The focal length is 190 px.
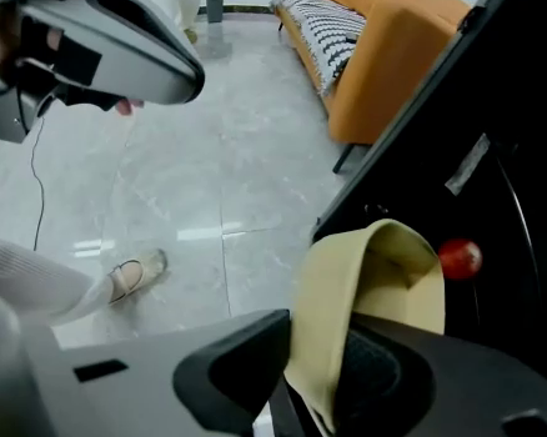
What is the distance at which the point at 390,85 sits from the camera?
0.32 metres

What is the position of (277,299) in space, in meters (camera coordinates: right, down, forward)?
(0.008, 0.205, 0.459)

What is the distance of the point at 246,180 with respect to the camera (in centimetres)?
59.3

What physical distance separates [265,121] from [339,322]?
77.9 centimetres

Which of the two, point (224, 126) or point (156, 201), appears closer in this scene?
point (156, 201)

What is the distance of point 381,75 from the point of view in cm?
29.7

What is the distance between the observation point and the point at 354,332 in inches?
2.69

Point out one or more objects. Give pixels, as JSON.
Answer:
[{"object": "container", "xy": [369, 286]}]

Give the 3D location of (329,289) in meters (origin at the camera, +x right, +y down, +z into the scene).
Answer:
(0.027, 0.035, 0.087)

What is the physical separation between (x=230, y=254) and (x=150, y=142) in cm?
52.9

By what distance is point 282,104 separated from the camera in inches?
30.38

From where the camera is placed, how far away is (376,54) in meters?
0.26

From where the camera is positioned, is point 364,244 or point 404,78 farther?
point 404,78

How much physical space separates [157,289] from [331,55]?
76.5cm

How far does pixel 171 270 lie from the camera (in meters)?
0.47

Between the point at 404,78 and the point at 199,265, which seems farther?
the point at 199,265

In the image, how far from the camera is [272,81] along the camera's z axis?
0.85 meters

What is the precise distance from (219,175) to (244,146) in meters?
0.15
